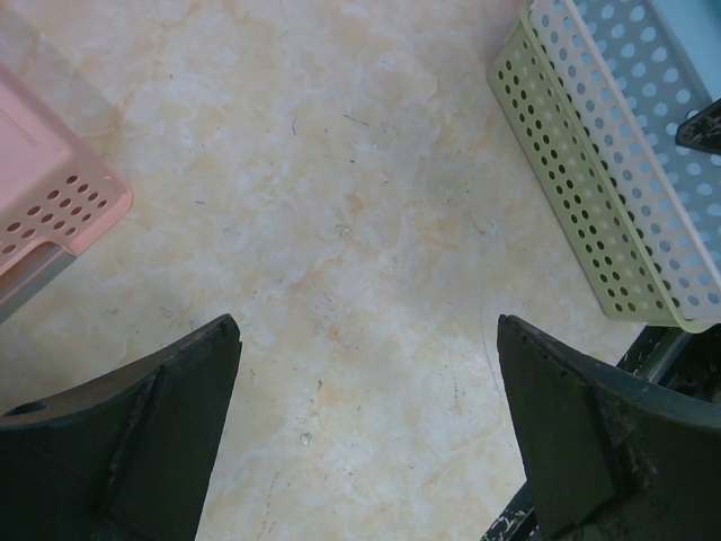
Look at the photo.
For this image, determine the depth of the pale-green perforated tray at (569, 214). I need it in mm.

Roughly 398 mm

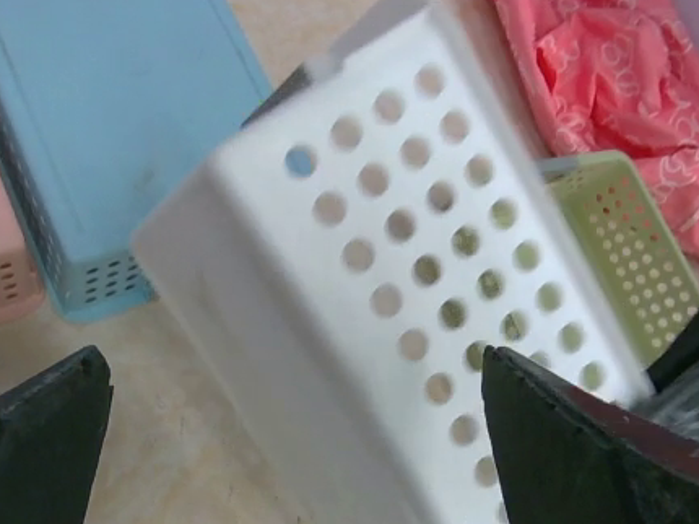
For this image, determine the depth of the table at (191, 485). I need it in mm.

Roughly 432 mm

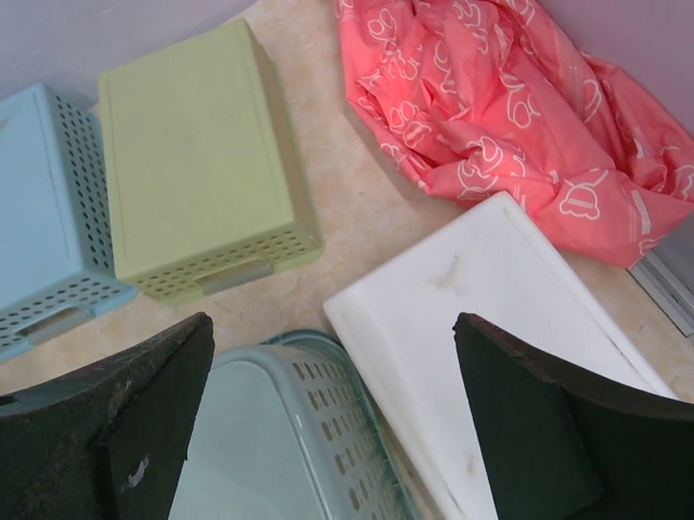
For this image, determine the depth of the white slab at (488, 291). I need it in mm.

Roughly 346 mm

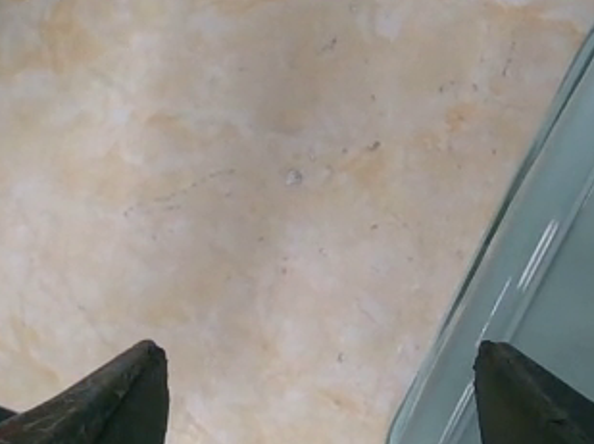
For this image, determine the depth of the point at (206, 189). I need it in mm.

Roughly 388 mm

